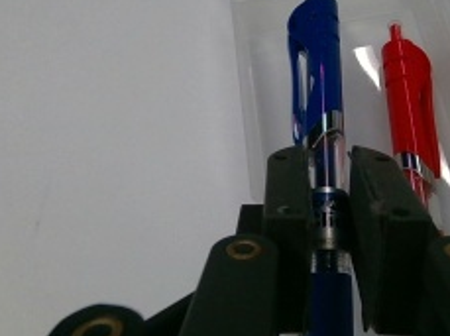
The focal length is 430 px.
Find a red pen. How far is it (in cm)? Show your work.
Position in the image: (407, 69)
Edges: (390, 116), (433, 111)
Size in pixels = √((433 - 390)² + (116 - 111)²) = 43 px
True size ≈ 1.4 cm
Distance = focal length · true size / size in pixels = 430 · 1.4 / 43 = 14.0 cm
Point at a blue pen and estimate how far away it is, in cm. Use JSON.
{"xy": [311, 22], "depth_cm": 12.6}
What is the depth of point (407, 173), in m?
0.13
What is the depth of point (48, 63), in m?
0.18
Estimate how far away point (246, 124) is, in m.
0.16
